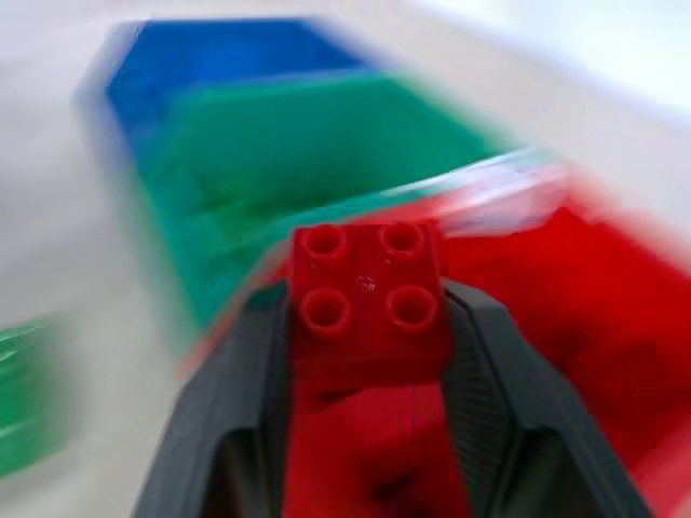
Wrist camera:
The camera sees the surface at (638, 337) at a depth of 169 mm.
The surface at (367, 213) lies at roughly 155 mm from the camera.
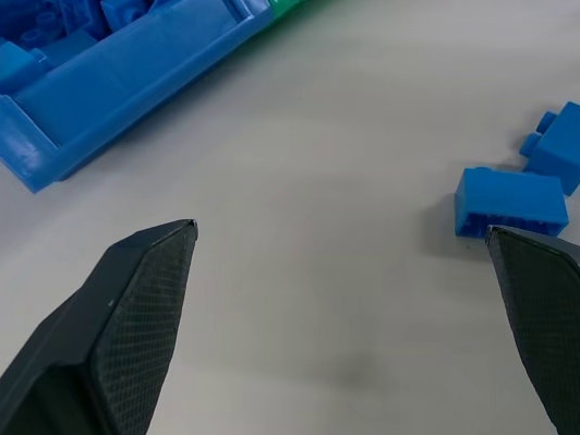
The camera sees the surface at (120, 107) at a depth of 160 mm.
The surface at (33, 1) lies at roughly 235 mm from the camera.
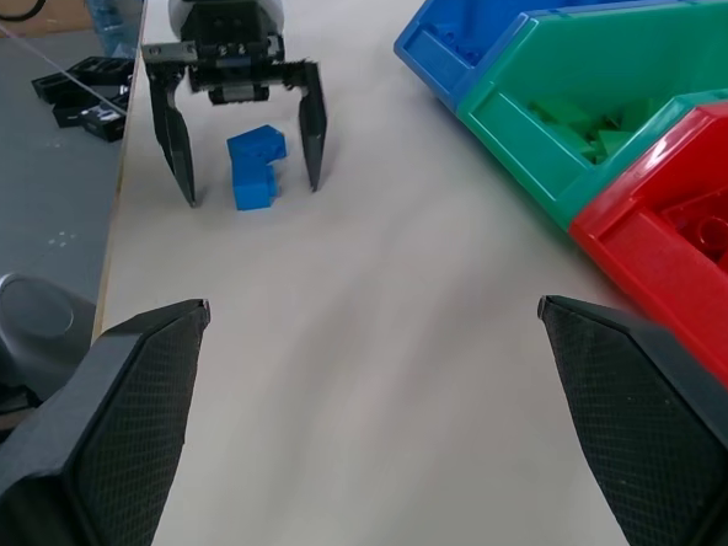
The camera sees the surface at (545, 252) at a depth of 233 mm.
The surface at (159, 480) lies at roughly 74 mm from the camera.
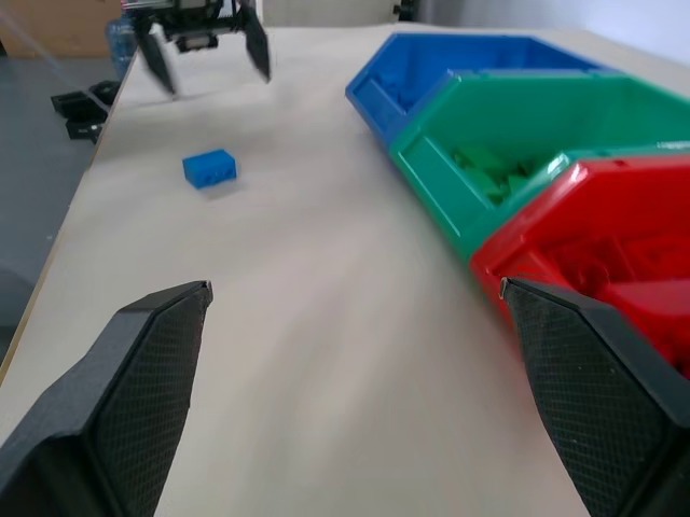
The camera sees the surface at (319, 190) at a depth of 292 mm.
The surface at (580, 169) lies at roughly 176 mm from the camera.
